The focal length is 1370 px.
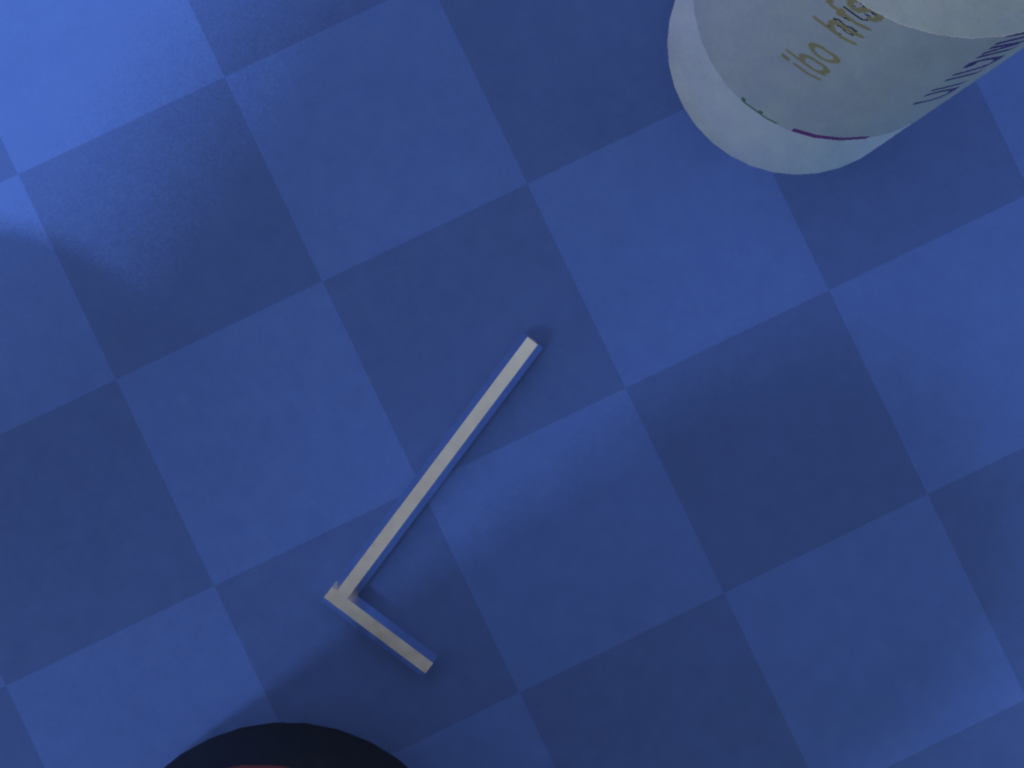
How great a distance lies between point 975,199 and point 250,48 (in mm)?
170

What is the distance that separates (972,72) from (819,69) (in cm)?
2.5

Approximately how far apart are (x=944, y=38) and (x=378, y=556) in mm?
167

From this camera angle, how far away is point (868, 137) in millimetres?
274

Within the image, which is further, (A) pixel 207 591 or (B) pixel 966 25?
(A) pixel 207 591

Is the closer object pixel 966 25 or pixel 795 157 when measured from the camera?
pixel 966 25

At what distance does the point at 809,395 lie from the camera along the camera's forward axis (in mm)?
314

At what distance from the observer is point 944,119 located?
1.037ft

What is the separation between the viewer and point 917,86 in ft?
0.754

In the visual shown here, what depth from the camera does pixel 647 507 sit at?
0.313 meters

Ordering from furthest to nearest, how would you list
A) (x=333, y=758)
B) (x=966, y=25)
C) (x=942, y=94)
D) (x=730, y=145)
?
(x=730, y=145), (x=333, y=758), (x=942, y=94), (x=966, y=25)

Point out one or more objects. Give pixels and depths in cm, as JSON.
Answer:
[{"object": "hex key", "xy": [413, 506], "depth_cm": 30.7}]

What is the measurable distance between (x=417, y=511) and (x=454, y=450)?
0.053 feet

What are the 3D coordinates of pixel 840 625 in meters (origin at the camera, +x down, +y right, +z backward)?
(0.055, 0.075, -0.313)

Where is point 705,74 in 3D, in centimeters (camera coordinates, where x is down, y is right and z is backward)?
(-6.4, 4.0, -28.4)

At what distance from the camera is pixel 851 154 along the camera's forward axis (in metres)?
0.296

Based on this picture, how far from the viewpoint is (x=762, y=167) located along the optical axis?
31.3 centimetres

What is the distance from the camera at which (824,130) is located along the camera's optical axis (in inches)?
10.54
